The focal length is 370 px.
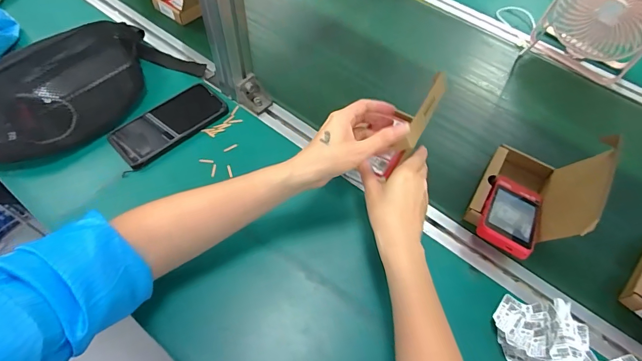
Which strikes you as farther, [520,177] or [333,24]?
[333,24]

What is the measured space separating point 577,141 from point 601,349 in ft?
1.07

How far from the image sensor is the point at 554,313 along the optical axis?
0.38 meters

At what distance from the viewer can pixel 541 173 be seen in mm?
532

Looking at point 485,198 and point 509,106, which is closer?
point 485,198

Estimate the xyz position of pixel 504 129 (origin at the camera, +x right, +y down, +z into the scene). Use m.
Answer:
(0.304, -0.084, 0.619)

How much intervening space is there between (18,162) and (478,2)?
1019 millimetres

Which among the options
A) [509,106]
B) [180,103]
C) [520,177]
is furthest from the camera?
[180,103]

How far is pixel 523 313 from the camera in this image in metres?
0.42

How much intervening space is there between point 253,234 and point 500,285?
1.019ft

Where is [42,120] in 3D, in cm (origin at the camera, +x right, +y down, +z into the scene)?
(-37.7, -8.1, 50.4)

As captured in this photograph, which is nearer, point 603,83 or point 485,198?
point 485,198

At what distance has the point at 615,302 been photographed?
0.46 meters

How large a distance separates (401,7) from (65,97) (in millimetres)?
635

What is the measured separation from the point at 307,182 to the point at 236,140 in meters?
0.20

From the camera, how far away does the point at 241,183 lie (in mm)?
386

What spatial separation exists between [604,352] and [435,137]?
0.34 meters

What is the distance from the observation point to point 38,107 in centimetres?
49.7

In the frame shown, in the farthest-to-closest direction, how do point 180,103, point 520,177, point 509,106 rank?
point 180,103, point 509,106, point 520,177

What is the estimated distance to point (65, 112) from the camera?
509mm

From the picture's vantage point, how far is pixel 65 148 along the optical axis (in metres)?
0.52

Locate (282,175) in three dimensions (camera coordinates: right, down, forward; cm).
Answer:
(-4.0, -0.5, 38.6)

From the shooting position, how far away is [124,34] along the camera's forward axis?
61.5cm
